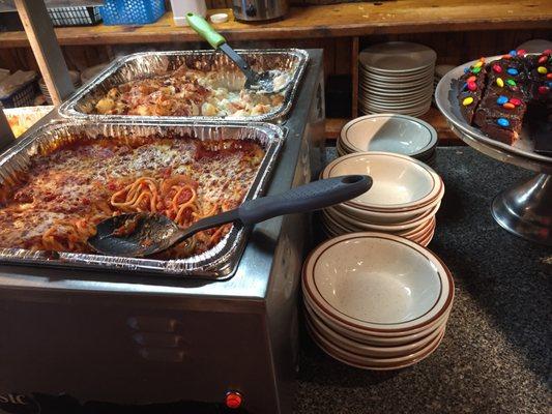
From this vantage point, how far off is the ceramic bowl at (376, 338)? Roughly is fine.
I'd say 78 cm.
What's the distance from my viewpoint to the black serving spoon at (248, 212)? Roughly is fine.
About 73 cm.
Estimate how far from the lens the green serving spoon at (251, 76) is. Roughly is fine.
It's 117 cm away.
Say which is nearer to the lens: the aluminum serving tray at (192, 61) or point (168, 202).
Point (168, 202) is in front.
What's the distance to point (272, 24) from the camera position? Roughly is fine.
The depth is 156 cm.
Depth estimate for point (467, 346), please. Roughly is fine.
Approximately 86 cm.
